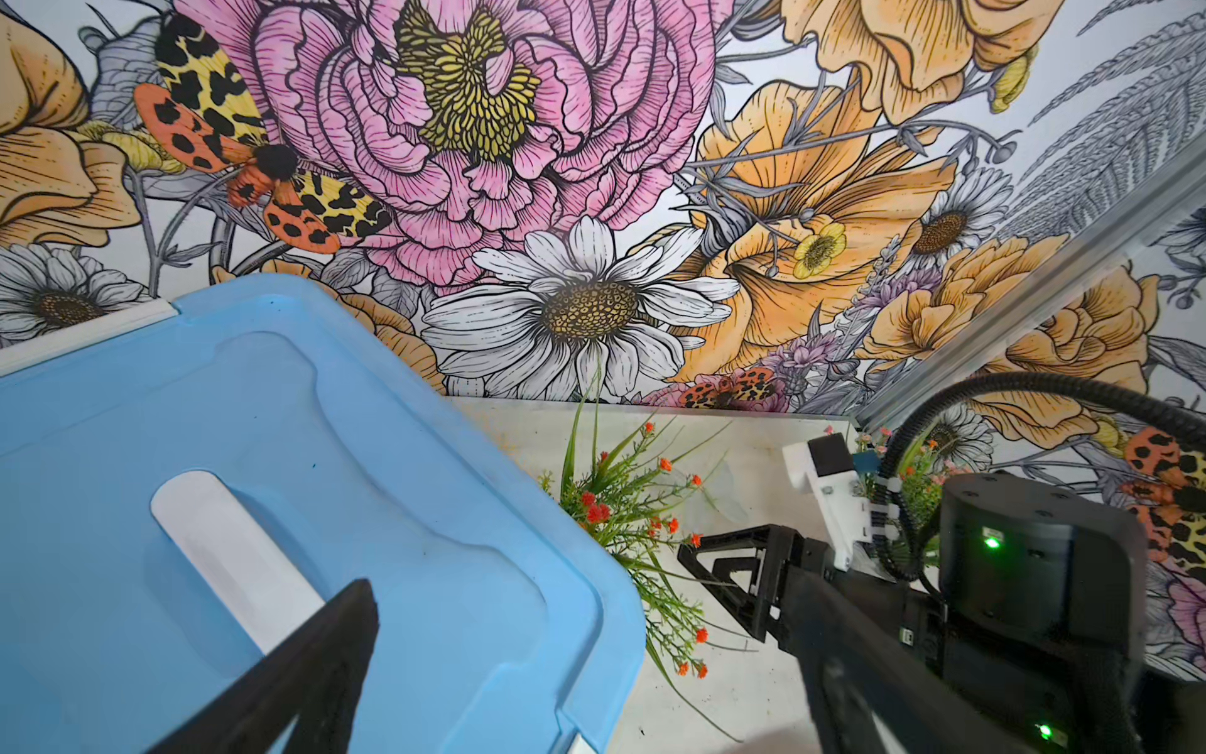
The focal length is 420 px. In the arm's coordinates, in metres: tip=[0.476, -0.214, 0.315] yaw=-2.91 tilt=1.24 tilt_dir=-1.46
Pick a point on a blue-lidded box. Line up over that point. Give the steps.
Blue-lidded box: pixel (257, 391)
Spot straight below the gripper: (496, 694)
Error right in the picture ~ -0.151 m
Error up in the picture ~ 0.124 m
Picture right, in the arm's axes = (cos(yaw), sin(yaw)) = (cos(-2.91), sin(-2.91)) = (-0.973, -0.230)
Picture up, in the arm's axes = (-sin(yaw), cos(yaw)) = (0.230, -0.973)
Move = error right * picture right + error up * picture up = -0.151 * (-0.973, -0.230) + 0.124 * (0.230, -0.973) = (0.175, -0.086) m
Goal = tip + move = (0.476, -0.214) + (0.175, -0.086) = (0.651, -0.300) m
Length of the move = sqrt(0.175**2 + (-0.086)**2) = 0.195 m
Already lined up (within 0.02 m)? 0.195 >= 0.02, so no
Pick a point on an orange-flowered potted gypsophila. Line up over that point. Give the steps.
Orange-flowered potted gypsophila: pixel (622, 501)
Spot straight below the gripper: (496, 694)
Error right in the picture ~ 0.074 m
Error up in the picture ~ 0.107 m
Picture right, in the arm's axes = (cos(yaw), sin(yaw)) = (cos(-2.91), sin(-2.91)) = (-0.973, -0.230)
Picture up, in the arm's axes = (-sin(yaw), cos(yaw)) = (0.230, -0.973)
Move = error right * picture right + error up * picture up = 0.074 * (-0.973, -0.230) + 0.107 * (0.230, -0.973) = (-0.047, -0.121) m
Goal = tip + move = (0.476, -0.214) + (-0.047, -0.121) = (0.429, -0.335) m
Length of the move = sqrt((-0.047)**2 + (-0.121)**2) = 0.130 m
Already lined up (within 0.02 m)? 0.130 >= 0.02, so no
